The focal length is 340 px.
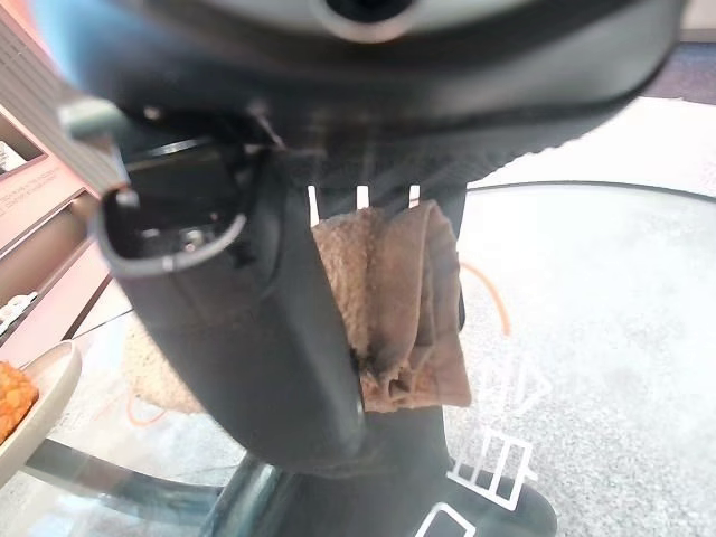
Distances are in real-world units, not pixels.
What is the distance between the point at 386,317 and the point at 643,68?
2.55 inches

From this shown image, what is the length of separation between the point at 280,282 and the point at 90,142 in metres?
0.034

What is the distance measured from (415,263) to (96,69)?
0.221ft

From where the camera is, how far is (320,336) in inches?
2.52

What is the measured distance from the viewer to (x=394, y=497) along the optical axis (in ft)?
0.441

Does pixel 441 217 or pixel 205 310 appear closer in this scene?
pixel 205 310

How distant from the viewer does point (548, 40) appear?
0.041 m

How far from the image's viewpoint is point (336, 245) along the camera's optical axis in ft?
0.305

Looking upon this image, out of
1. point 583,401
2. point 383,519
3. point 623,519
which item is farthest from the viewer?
point 583,401

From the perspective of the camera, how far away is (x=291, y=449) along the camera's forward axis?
7.6 centimetres

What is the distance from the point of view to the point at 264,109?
46 mm

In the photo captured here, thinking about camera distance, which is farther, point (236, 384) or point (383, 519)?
point (383, 519)

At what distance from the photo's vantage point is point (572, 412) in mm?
438

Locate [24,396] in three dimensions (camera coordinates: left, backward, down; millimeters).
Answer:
(347, -350, 118)

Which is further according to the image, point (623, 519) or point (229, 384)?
point (623, 519)

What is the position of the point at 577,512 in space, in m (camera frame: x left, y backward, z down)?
(-0.246, -0.373, 0.253)

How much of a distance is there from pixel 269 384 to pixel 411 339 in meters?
0.037

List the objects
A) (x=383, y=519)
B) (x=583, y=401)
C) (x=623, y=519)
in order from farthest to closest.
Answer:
(x=583, y=401), (x=623, y=519), (x=383, y=519)

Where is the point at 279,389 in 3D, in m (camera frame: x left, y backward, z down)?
(0.015, -0.064, 0.020)

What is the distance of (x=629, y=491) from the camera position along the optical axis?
14.25 inches

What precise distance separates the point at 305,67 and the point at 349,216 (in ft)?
0.177

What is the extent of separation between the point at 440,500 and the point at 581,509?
375 millimetres

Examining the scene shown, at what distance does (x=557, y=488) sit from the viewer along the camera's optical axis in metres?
0.397
